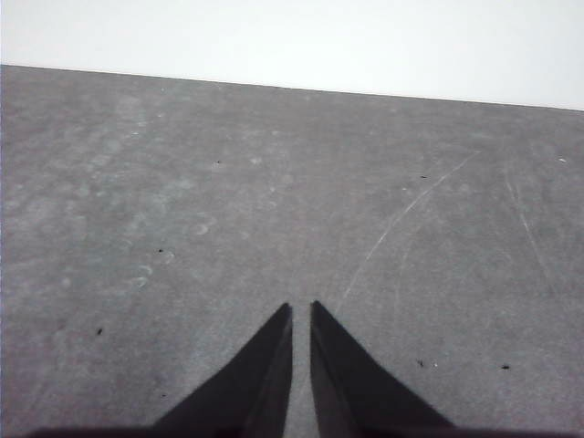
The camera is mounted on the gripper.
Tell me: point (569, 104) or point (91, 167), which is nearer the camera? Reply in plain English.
Point (91, 167), by the look of it.
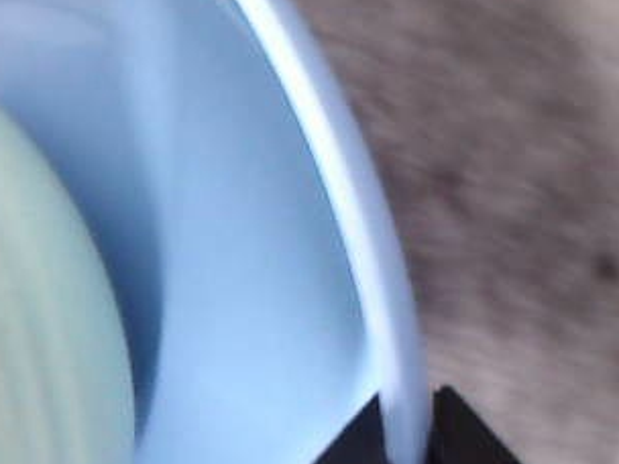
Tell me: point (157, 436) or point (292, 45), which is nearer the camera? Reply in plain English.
Point (292, 45), by the look of it.
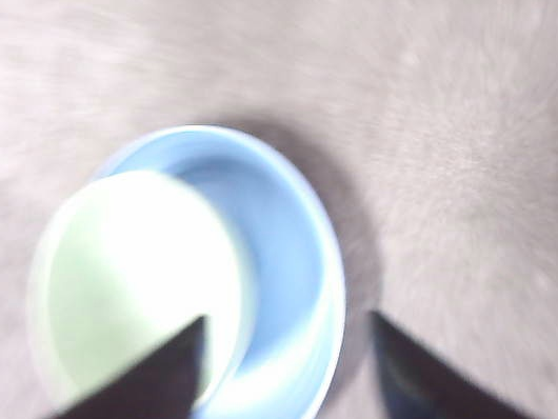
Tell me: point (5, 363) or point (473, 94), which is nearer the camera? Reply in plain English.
Point (473, 94), by the look of it.
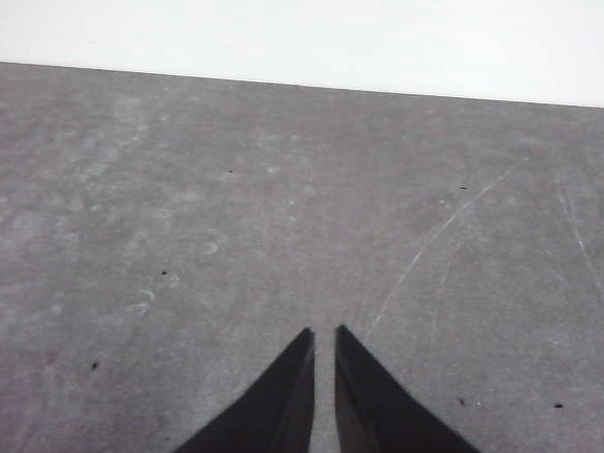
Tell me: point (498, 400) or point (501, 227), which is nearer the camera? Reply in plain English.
Point (498, 400), by the look of it.
